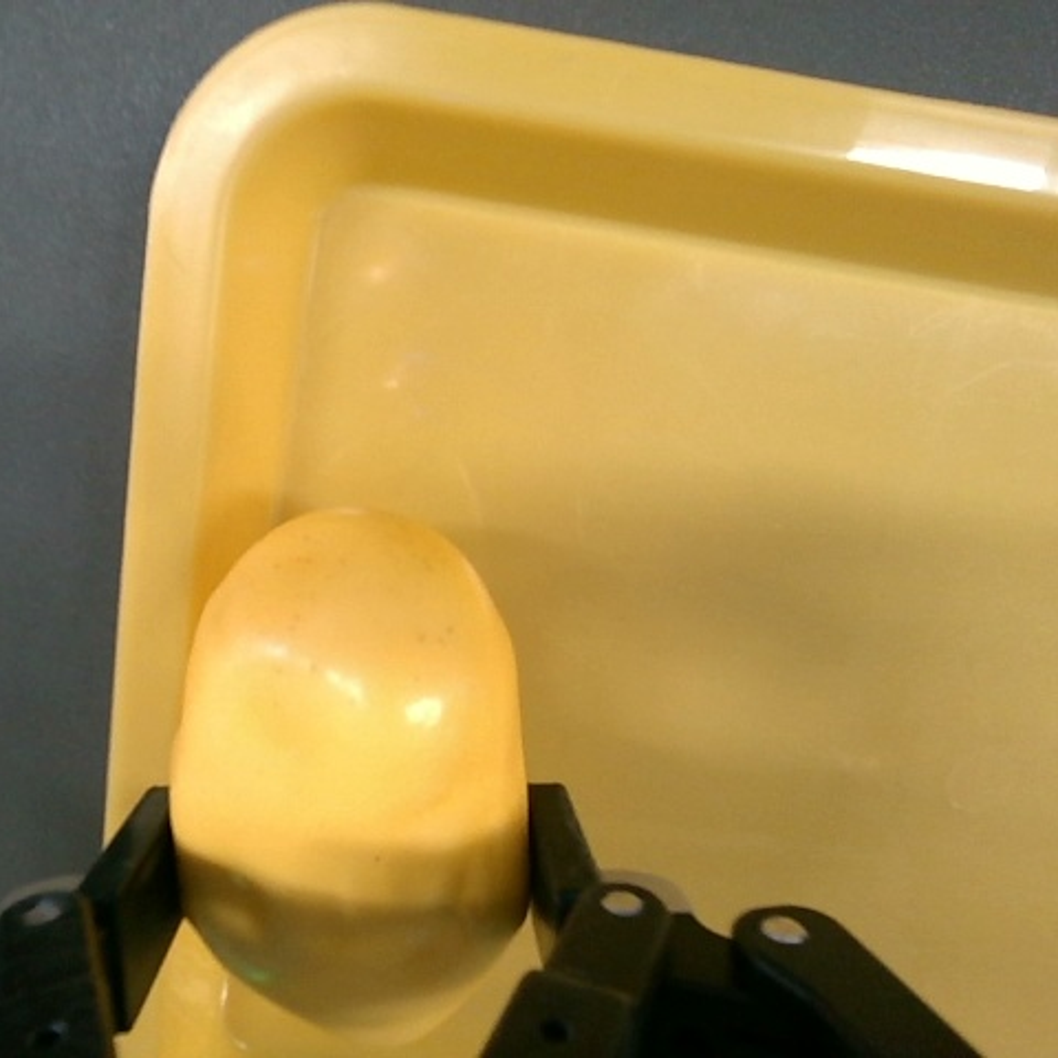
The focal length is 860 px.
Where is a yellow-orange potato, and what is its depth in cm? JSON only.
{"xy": [351, 730], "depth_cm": 12.8}
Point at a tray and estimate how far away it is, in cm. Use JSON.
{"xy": [759, 554], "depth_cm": 18.6}
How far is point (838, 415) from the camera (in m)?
0.18
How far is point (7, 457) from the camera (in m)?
0.18
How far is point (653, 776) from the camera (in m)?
0.20
